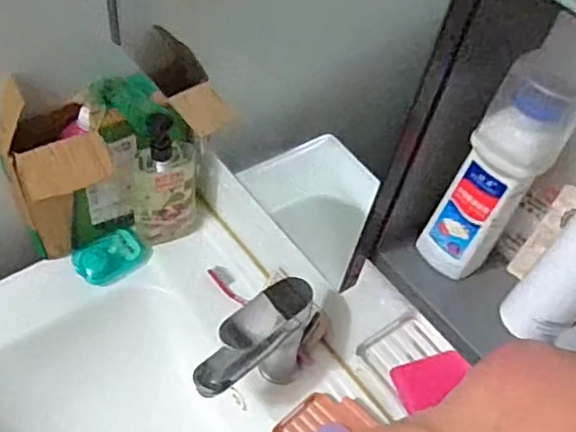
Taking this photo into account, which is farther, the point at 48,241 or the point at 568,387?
the point at 48,241

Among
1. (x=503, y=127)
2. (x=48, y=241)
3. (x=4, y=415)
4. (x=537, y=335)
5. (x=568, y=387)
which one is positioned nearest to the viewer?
(x=568, y=387)

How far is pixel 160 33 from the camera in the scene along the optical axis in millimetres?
720

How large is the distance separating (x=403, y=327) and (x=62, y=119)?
1.500 ft

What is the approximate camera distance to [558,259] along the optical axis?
1.172 feet

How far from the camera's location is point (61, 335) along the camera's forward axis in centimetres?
72.8

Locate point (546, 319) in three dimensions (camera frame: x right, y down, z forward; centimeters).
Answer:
(15.1, 6.3, 37.6)

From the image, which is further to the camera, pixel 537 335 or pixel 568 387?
pixel 537 335

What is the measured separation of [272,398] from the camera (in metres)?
0.713

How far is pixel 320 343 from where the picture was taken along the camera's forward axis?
0.732 m

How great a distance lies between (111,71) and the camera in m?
0.731

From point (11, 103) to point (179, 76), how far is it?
0.686ft

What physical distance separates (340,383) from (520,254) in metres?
0.347

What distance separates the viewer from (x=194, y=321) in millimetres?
768

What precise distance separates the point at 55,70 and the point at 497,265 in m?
0.529

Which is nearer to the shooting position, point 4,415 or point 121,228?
point 4,415

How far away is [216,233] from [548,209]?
502 mm

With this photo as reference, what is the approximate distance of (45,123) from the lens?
26.53 inches

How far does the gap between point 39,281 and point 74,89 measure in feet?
0.811

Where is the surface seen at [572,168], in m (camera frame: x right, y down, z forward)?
(0.159, -0.025, 0.371)

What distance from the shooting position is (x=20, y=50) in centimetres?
64.6

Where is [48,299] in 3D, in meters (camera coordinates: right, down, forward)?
(-0.308, 0.108, 0.732)

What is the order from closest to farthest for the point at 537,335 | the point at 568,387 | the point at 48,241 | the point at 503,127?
the point at 568,387 < the point at 503,127 < the point at 537,335 < the point at 48,241
